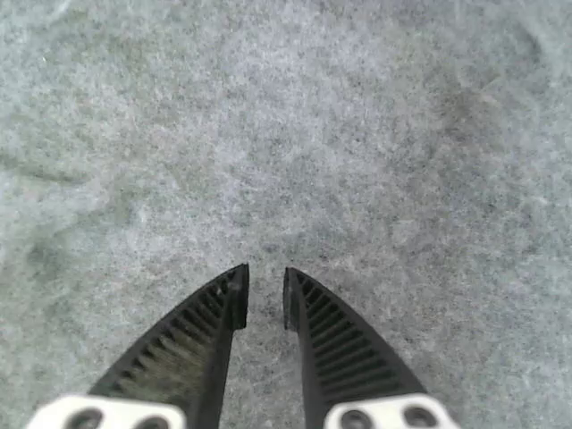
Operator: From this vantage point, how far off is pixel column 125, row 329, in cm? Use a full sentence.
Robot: Pixel column 125, row 329 appears at a camera distance of 13.2 centimeters.
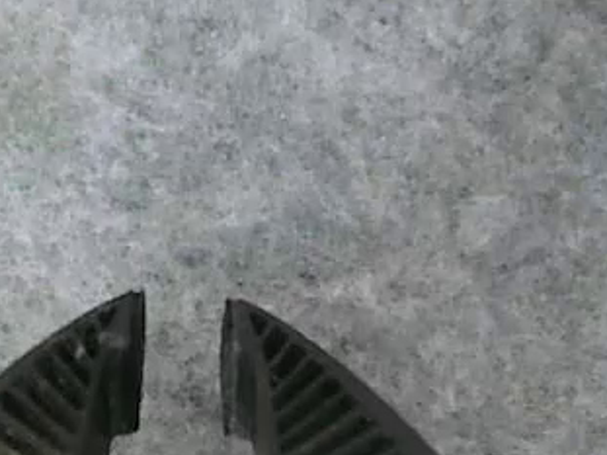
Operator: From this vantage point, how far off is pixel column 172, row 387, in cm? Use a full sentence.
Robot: Pixel column 172, row 387 appears at a camera distance of 13.7 centimeters.
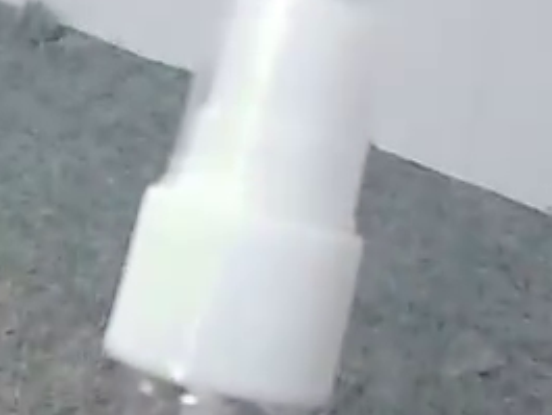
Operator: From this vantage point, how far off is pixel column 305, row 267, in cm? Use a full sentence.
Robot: Pixel column 305, row 267 appears at a camera distance of 10.6 centimeters.
